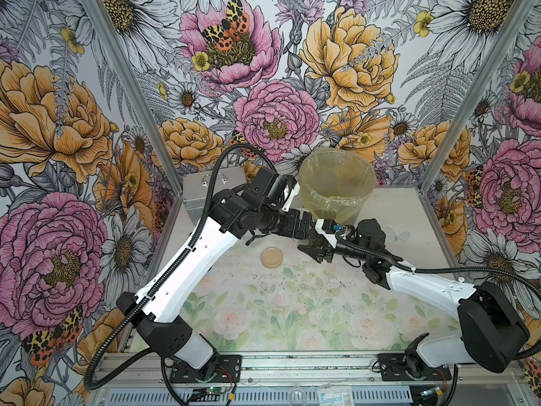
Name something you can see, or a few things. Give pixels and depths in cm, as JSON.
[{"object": "loose beige lid", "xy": [271, 257], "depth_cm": 99.6}, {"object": "yellow bin liner bag", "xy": [336, 182], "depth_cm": 102.3}]
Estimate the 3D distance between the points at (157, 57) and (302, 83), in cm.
48.3
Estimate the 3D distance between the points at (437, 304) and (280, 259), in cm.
56.8
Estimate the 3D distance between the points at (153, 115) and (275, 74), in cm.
50.1
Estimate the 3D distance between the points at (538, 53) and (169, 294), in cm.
107.1
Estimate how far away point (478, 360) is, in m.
0.461
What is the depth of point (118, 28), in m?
0.775
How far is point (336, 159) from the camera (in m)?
0.976
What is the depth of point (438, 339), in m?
0.598
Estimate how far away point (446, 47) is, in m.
0.823
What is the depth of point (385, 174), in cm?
123.1
